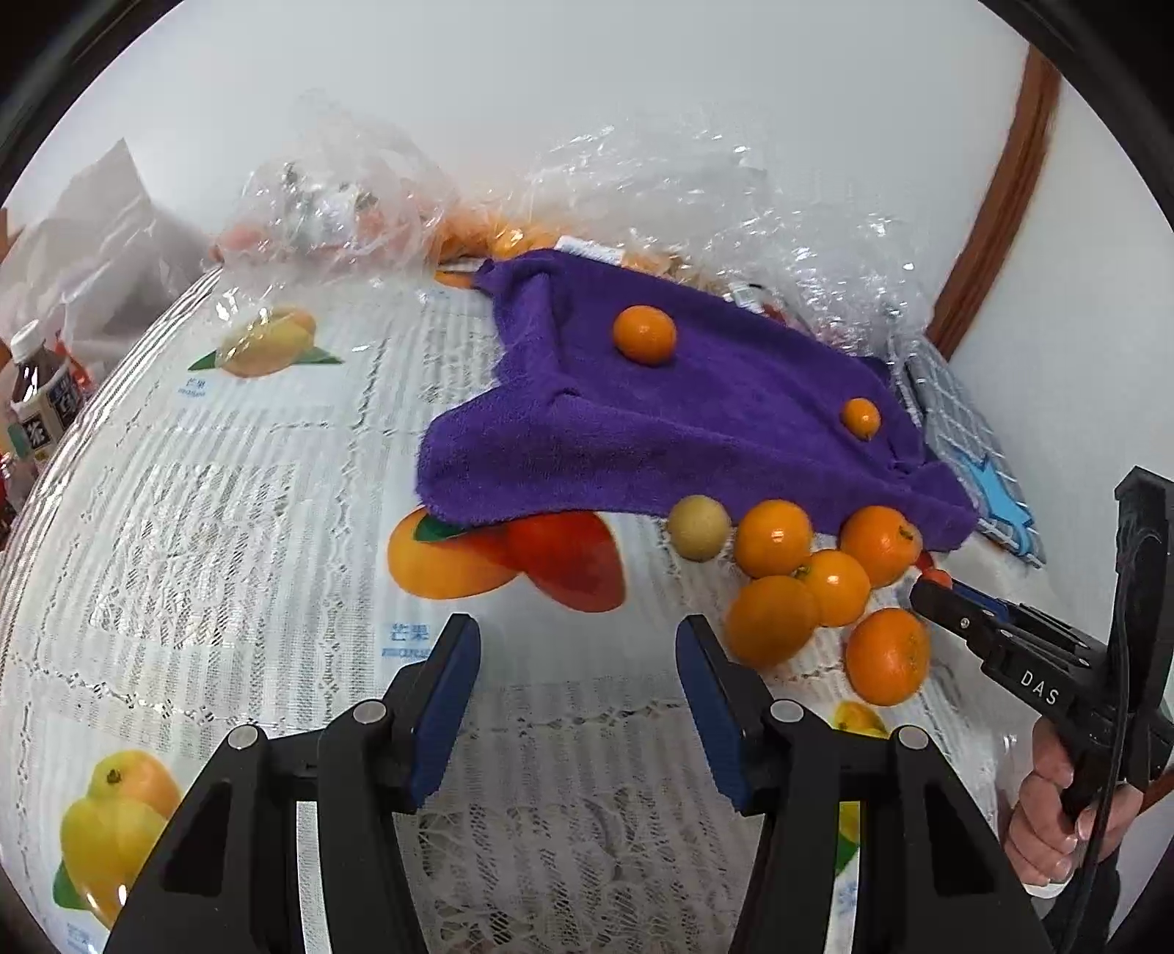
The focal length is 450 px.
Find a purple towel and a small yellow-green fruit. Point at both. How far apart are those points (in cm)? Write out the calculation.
Purple towel: at (735, 422), depth ≈ 25.7 cm
Small yellow-green fruit: at (698, 521), depth ≈ 16.8 cm
Difference across the image ≈ 7.4 cm
Depth difference = 25.7 − 16.8 = 8.9 cm
Straight-line distance = √(difference across the image² + depth difference²) = √(7.4² + 8.9²) = 11.6 cm
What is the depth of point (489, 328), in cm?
25.8
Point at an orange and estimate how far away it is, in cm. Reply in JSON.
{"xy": [886, 654], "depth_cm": 14.1}
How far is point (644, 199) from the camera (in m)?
0.36
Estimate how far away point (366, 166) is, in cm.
22.2
